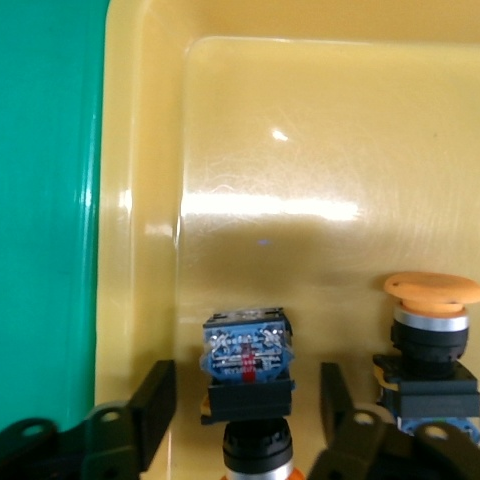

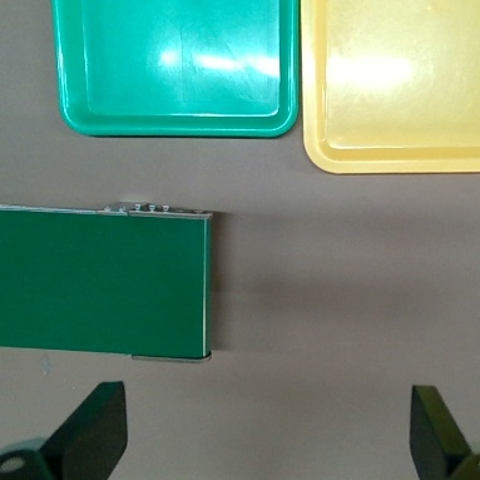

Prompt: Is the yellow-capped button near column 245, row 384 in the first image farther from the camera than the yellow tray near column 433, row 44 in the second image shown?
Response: No.

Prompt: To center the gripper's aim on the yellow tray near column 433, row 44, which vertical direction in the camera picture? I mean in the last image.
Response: Up.

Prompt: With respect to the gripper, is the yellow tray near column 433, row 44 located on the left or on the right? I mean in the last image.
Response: Right.

